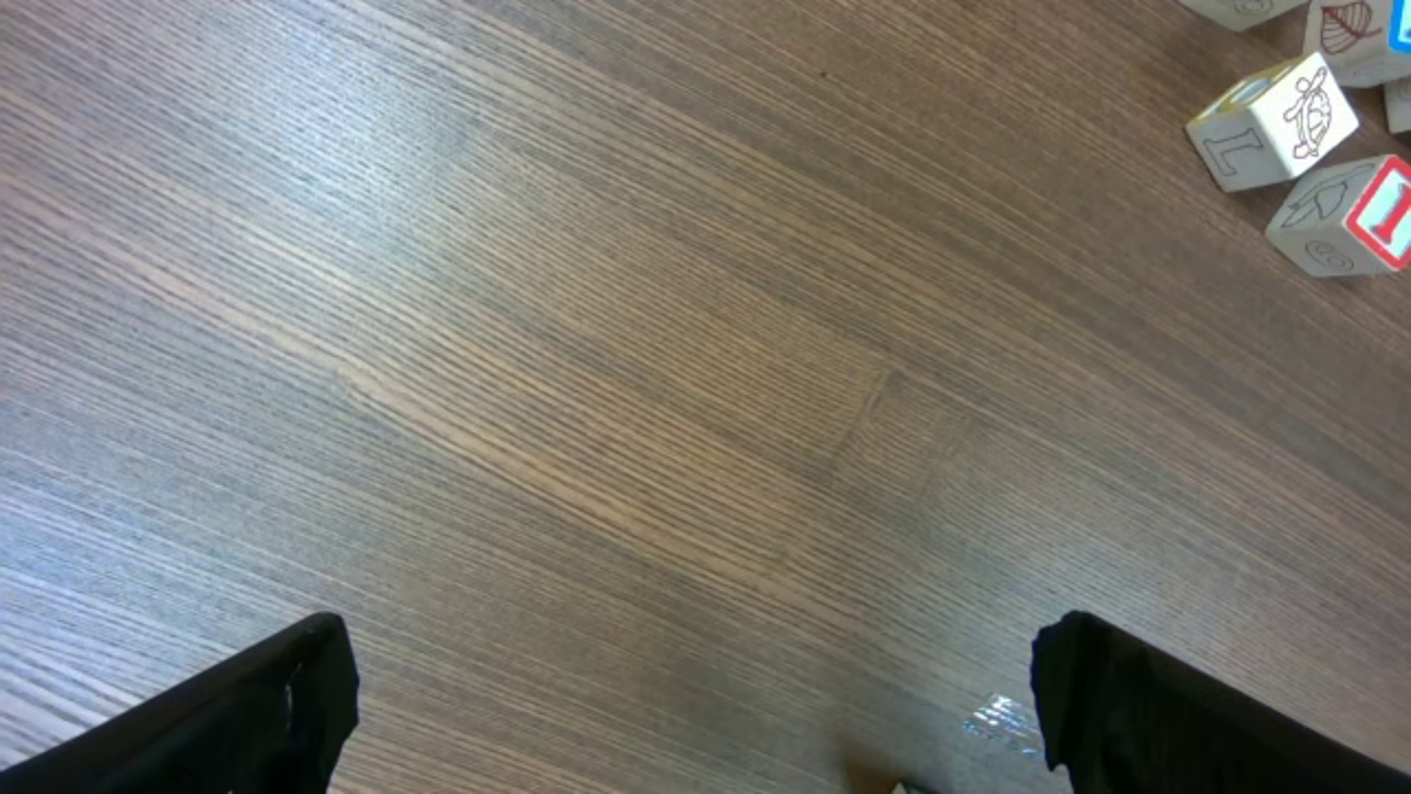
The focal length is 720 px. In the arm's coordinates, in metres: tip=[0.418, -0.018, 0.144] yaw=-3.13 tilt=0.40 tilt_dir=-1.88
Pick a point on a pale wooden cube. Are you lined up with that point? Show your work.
Pale wooden cube: pixel (1339, 228)
Spot straight below the gripper: (646, 461)
Gap right in the picture ≈ 0.238 m
Gap up in the picture ≈ 0.083 m
Picture right, in the arm's axes = (cos(yaw), sin(yaw)) = (cos(-3.13), sin(-3.13)) = (-1.000, -0.012)
Picture up, in the arm's axes = (-sin(yaw), cos(yaw)) = (0.012, -1.000)
Move = gap right × picture right + gap up × picture up = 0.238 × (-1.000, -0.012) + 0.083 × (0.012, -1.000) = (-0.237, -0.086) m
Goal = tip + move = (0.418, -0.018) + (-0.237, -0.086) = (0.181, -0.104) m
Length of the move = √((-0.237)² + (-0.086)²) = 0.252 m
Lined up (within 0.02 m)? 0.252 ≥ 0.02, so no
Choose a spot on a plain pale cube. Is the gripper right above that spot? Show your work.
Plain pale cube: pixel (1282, 117)
Spot straight below the gripper: (646, 461)
Gap right in the picture ≈ 0.208 m
Gap up in the picture ≈ 0.118 m
Picture right, in the arm's axes = (cos(yaw), sin(yaw)) = (cos(-3.13), sin(-3.13)) = (-1.000, -0.012)
Picture up, in the arm's axes = (-sin(yaw), cos(yaw)) = (0.012, -1.000)
Move = gap right × picture right + gap up × picture up = 0.208 × (-1.000, -0.012) + 0.118 × (0.012, -1.000) = (-0.207, -0.120) m
Goal = tip + move = (0.418, -0.018) + (-0.207, -0.120) = (0.211, -0.138) m
Length of the move = √((-0.207)² + (-0.120)²) = 0.239 m
Lined up (within 0.02 m)? 0.239 ≥ 0.02, so no
